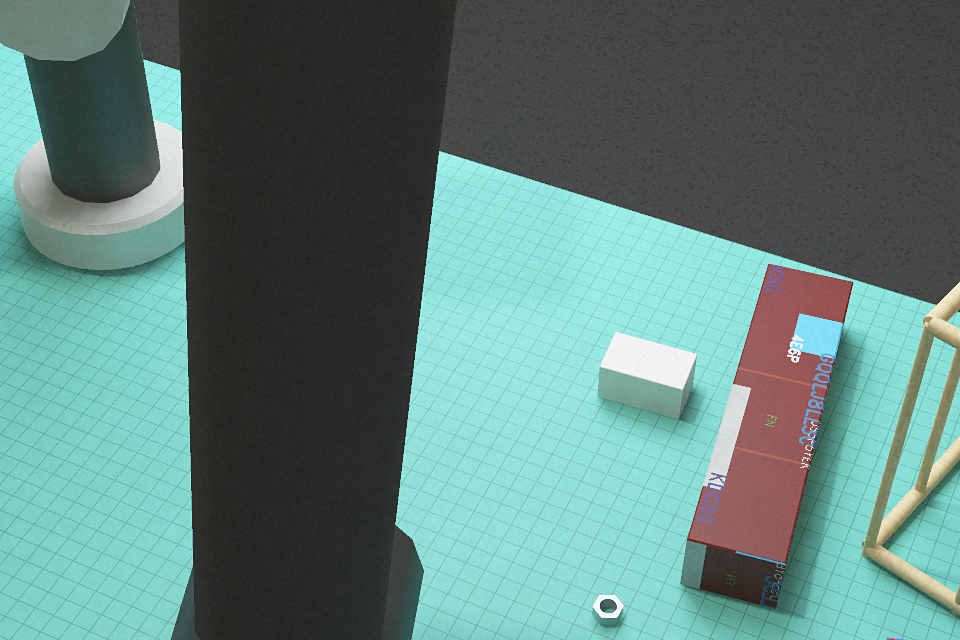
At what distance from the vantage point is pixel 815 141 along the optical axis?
206.3cm

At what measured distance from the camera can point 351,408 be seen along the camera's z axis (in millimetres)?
505

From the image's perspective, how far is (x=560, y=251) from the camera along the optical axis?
0.981 meters

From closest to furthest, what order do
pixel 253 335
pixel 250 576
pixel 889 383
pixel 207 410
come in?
pixel 253 335 < pixel 207 410 < pixel 250 576 < pixel 889 383

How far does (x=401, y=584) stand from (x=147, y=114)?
1.275ft

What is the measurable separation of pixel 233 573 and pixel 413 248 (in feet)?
0.507

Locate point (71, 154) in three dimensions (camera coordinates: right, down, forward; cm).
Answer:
(-22.7, -9.2, 93.2)

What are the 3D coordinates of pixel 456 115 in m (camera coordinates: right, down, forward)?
(-0.029, -0.255, 2.095)

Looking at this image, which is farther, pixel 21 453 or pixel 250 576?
pixel 21 453

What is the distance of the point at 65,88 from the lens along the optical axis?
899mm

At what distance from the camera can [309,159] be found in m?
0.429

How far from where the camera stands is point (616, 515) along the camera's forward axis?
2.770ft

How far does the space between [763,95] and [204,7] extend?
1783 mm

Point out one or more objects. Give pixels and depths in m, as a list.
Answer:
- nut (610, 603): 0.803 m
- block (646, 375): 0.879 m

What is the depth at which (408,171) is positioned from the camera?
449mm

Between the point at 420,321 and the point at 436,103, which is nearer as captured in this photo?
the point at 436,103

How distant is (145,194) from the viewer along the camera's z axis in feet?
3.155

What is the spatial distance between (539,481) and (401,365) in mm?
357
